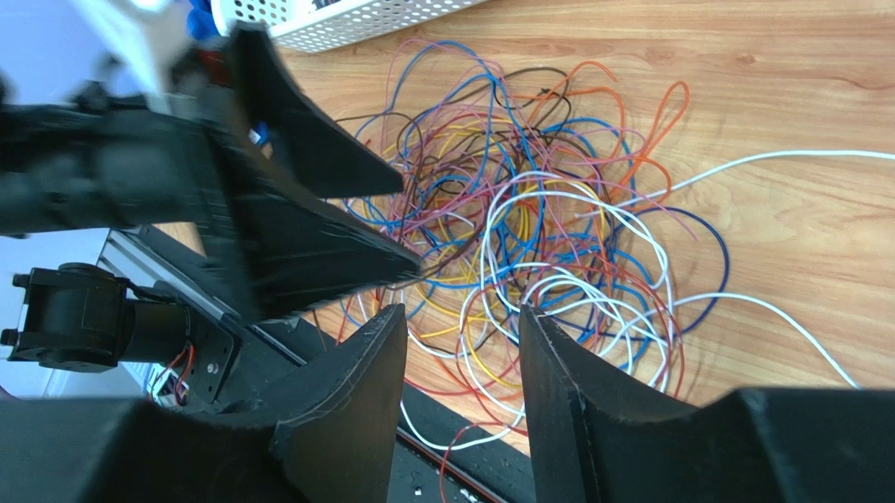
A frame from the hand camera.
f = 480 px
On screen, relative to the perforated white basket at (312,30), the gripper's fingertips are lower.
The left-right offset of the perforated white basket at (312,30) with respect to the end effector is 128 millimeters to the left.
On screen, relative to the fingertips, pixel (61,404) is lower.
